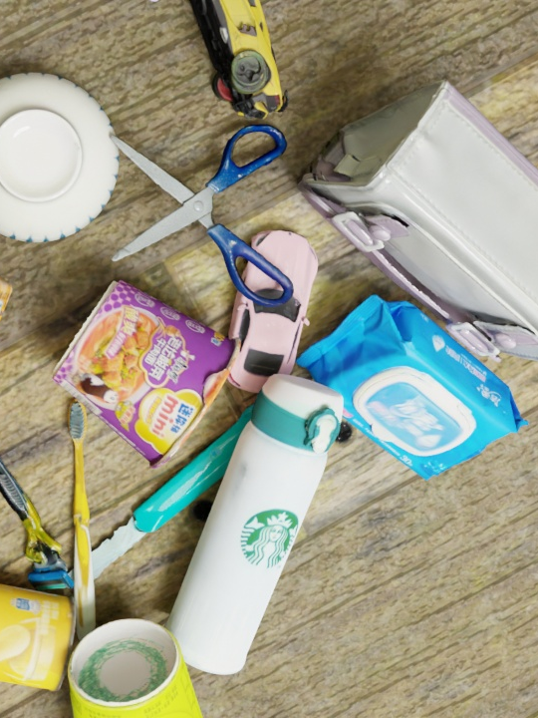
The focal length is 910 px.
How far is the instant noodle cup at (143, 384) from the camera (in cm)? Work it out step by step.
Edges: (81, 326), (206, 411)
True span across the line of sight ≈ 10.5 cm
Span in the image = √((206 − 81)² + (411 − 326)²) = 151 px
Distance from the camera = focal length × true span / span in the image = 910 × 10.5 / 151 = 63.3 cm
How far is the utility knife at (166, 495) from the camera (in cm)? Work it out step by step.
Edges: (91, 562), (250, 418)
True span across the line of sight ≈ 16.4 cm
Span in the image = √((250 − 91)² + (562 − 418)²) = 215 px
Distance from the camera = focal length × true span / span in the image = 910 × 16.4 / 215 = 69.4 cm
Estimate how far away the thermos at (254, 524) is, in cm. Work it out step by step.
Edges: (312, 380), (197, 669)
True span across the line of sight ≈ 22.8 cm
Span in the image = √((312 − 197)² + (669 − 380)²) = 311 px
Distance from the camera = focal length × true span / span in the image = 910 × 22.8 / 311 = 66.7 cm
